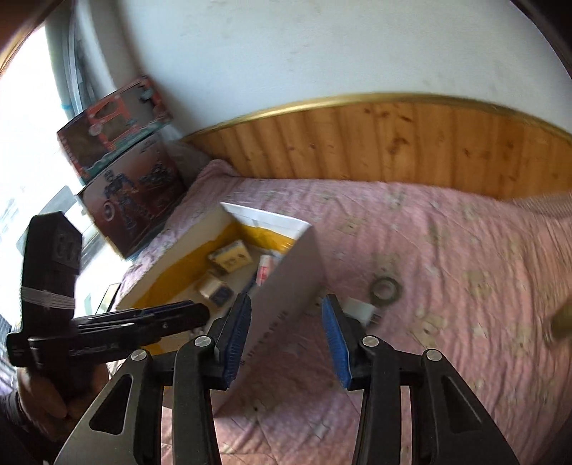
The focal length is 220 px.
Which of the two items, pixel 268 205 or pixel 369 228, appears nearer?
pixel 369 228

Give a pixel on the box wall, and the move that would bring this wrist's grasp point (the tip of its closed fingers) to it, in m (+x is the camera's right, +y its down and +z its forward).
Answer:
(290, 285), offset (0.004, 0.021, 0.158)

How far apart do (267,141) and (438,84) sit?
0.510 meters

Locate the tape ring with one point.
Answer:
(386, 288)

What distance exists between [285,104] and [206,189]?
43.6cm

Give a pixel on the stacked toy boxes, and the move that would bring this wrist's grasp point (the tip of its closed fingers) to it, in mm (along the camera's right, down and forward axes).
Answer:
[121, 150], offset (-641, -393, 495)

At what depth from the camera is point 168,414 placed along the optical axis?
24.3 centimetres

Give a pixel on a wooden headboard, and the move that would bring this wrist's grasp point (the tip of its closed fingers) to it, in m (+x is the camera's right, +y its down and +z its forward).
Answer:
(393, 143), offset (0.249, -0.267, 0.304)

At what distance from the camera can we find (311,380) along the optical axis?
0.826 ft

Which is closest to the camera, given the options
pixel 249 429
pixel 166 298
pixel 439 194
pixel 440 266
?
pixel 249 429

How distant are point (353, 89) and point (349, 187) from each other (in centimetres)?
25.1

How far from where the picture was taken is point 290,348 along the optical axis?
0.297 m

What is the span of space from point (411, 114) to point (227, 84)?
1.732ft

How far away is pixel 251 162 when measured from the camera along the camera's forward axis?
73.1cm

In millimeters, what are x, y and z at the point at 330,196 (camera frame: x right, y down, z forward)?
(114, -117, 543)

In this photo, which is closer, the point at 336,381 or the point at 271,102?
the point at 336,381

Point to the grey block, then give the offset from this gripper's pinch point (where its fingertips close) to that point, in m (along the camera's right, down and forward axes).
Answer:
(359, 311), offset (0.102, 0.060, 0.159)

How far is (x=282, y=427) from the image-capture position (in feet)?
0.687

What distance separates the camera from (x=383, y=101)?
14.69 inches

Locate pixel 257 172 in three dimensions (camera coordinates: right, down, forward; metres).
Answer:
(-0.101, -0.247, 0.753)

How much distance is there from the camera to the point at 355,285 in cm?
34.2

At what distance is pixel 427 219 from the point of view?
1.244 ft
